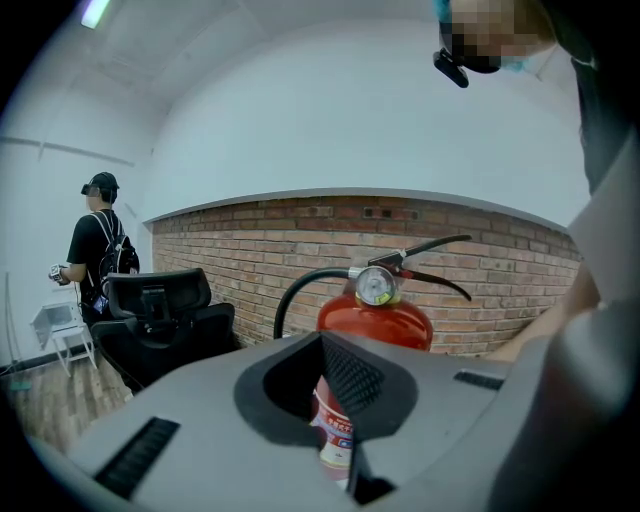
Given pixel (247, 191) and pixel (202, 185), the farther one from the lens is pixel (202, 185).
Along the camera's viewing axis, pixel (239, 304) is 32.7in out.
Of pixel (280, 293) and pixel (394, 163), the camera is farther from pixel (280, 293).
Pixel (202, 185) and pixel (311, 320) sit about 38.1in from each other.
